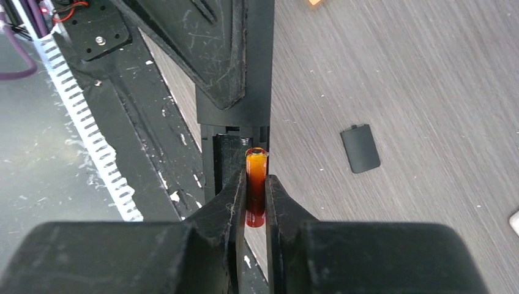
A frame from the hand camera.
1. Is the small black cover at (357, 137) leftward or rightward of the gripper?
right
2. How far away is the battery at (256, 155) from the hand's fingertips, in m?
~0.024m
3. If the end effector travels 0.25m straight along where it's pointed, does it stop short of the small black cover at (357, 137)? Yes or no?
no
